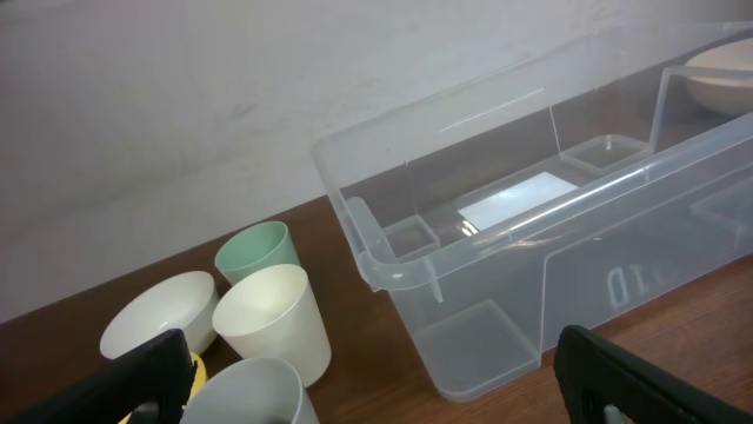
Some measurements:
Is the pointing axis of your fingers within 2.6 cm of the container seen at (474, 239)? No
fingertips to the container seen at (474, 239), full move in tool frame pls 4.7 cm to the right / 2.1 cm down / 9.0 cm forward
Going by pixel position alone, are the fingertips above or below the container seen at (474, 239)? Below
